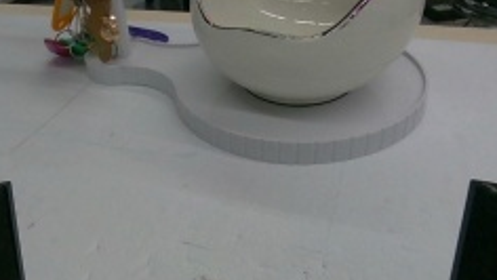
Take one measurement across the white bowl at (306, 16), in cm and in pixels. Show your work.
Actual size ≈ 12.3 cm
Opposite edges: (192, 16), (420, 16)
Size in pixels = 420 − 192 = 228 px
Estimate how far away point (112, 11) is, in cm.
34.3
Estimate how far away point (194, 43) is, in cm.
37.1
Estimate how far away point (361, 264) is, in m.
0.204
